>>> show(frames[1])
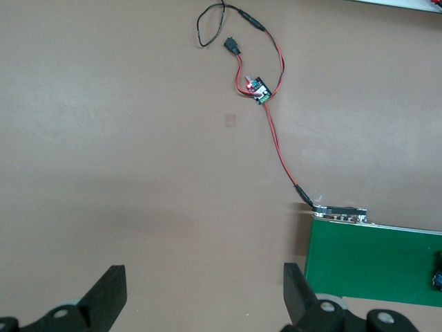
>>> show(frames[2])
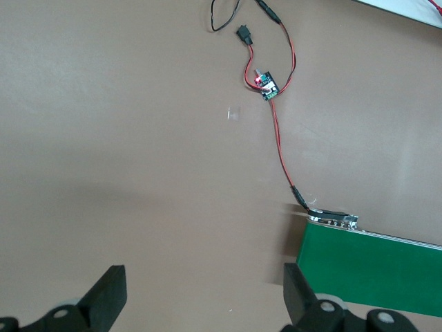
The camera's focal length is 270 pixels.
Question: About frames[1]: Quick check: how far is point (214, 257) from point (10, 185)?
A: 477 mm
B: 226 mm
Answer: A: 477 mm

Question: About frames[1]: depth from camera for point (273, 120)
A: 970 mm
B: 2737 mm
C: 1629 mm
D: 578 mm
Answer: D: 578 mm

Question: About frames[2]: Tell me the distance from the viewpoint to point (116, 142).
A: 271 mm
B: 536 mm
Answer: B: 536 mm

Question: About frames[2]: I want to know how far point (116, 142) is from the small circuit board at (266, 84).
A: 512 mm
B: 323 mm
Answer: B: 323 mm

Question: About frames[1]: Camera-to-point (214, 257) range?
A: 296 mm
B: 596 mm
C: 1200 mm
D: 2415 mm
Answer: B: 596 mm

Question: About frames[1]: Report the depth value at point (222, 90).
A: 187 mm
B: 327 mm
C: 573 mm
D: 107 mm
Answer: C: 573 mm

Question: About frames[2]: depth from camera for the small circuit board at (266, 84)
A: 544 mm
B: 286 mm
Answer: A: 544 mm

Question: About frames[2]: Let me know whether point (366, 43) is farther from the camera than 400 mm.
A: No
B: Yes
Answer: B: Yes

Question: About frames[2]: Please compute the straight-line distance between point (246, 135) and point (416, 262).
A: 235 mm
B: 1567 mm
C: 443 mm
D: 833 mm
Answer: C: 443 mm

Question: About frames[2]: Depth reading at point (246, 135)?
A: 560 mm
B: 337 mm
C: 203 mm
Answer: A: 560 mm

